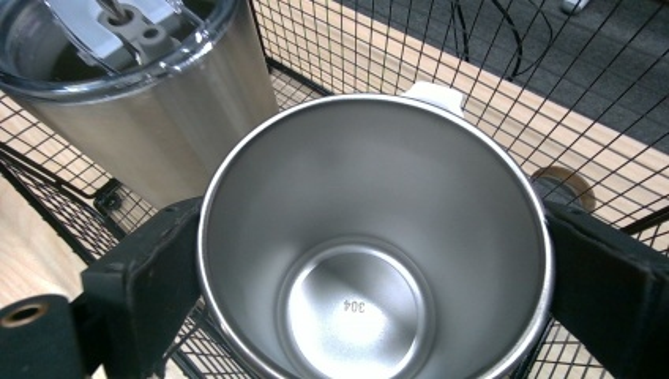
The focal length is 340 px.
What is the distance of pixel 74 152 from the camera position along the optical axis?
298 mm

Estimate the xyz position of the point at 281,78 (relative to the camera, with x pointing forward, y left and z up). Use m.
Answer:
(0.334, 0.051, 0.108)

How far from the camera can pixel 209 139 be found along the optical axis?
0.129 metres

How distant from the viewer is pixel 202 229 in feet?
0.266

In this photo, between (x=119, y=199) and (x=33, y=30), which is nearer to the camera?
(x=33, y=30)

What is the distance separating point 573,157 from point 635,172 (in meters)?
0.046

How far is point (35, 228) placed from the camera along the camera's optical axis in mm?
271

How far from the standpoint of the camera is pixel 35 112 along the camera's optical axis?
4.16 inches

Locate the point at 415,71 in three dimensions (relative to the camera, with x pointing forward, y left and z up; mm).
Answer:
(304, -73, 104)

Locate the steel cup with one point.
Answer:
(371, 237)

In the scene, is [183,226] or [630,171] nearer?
[183,226]

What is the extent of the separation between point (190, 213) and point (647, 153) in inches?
14.03

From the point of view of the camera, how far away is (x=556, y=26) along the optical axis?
49.90 inches

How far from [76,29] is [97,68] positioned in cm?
1.5

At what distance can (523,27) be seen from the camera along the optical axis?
50.54 inches

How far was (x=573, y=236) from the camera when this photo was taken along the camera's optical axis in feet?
0.240

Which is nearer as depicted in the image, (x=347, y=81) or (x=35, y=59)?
(x=35, y=59)

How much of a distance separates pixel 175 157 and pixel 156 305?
0.076 meters
